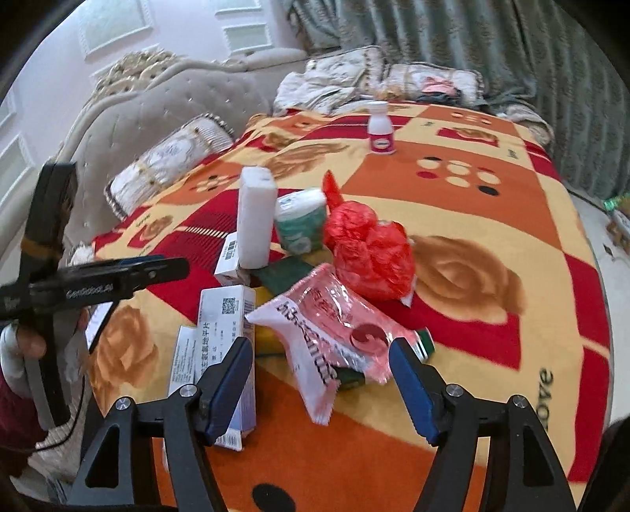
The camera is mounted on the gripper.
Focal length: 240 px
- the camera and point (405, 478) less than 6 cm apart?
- No.
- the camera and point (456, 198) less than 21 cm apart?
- No.
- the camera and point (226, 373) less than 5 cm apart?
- No.
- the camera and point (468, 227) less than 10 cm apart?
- No.
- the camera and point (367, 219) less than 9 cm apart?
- No.
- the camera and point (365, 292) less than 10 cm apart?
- No.
